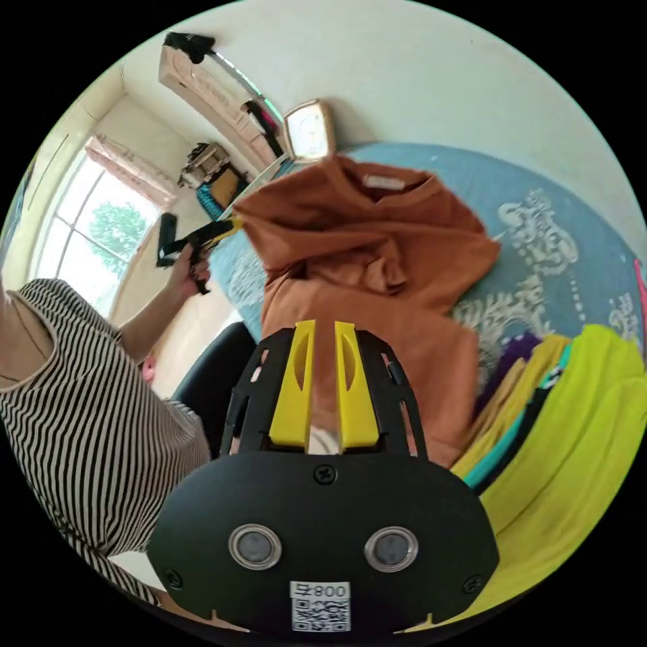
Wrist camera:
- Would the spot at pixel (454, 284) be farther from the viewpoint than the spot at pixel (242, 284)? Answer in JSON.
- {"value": false}
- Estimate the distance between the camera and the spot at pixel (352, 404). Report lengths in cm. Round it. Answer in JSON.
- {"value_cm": 7}
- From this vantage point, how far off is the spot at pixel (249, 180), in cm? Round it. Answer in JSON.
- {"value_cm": 174}
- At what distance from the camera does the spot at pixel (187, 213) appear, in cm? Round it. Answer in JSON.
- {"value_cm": 198}
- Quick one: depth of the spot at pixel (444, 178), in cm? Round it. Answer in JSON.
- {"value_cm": 38}
